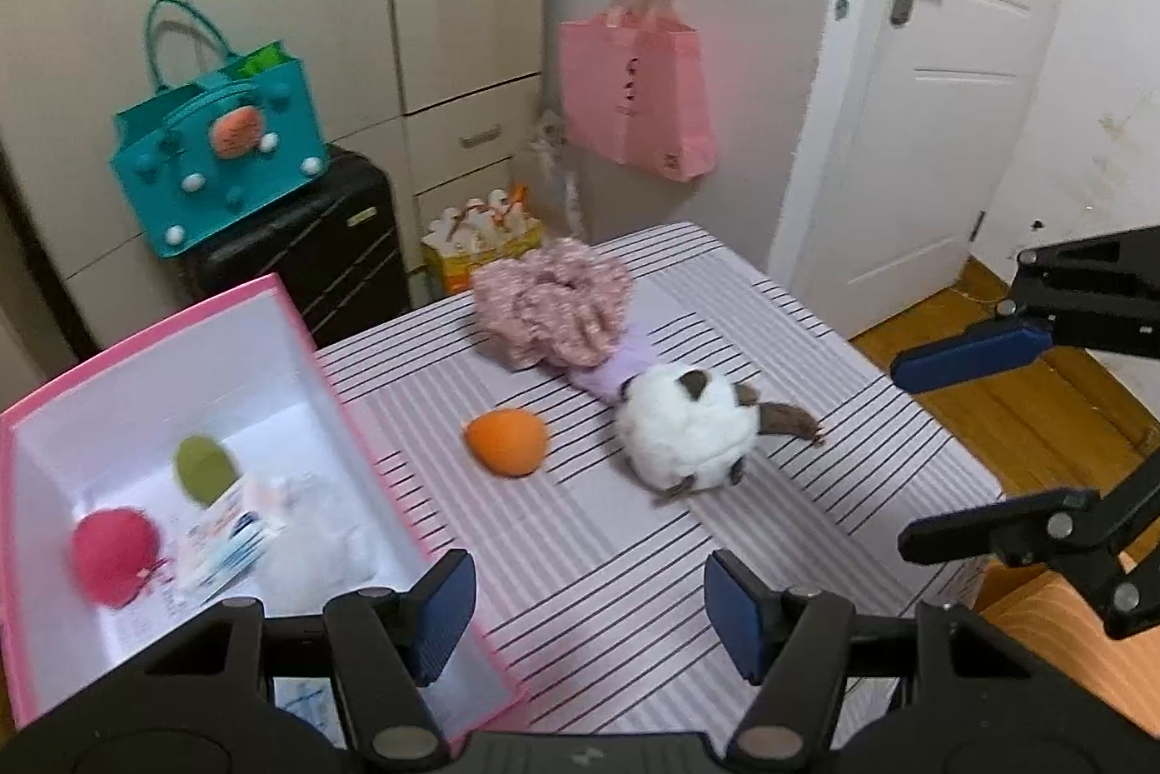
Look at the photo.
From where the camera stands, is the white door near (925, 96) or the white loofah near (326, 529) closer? The white loofah.
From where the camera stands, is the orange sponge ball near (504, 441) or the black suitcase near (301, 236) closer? The orange sponge ball.
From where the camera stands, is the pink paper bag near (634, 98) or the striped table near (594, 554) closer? The striped table.
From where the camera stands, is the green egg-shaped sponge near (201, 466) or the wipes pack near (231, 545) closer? The wipes pack.
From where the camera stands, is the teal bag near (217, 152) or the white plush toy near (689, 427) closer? The white plush toy.
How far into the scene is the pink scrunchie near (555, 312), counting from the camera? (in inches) Around 15.4 in.
